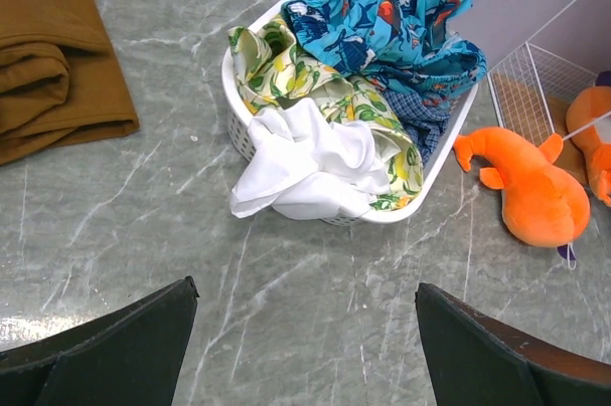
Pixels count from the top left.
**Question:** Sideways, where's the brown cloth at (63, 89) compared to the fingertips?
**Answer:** 207 mm left.

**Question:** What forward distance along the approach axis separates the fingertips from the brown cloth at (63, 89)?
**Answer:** 215 mm.

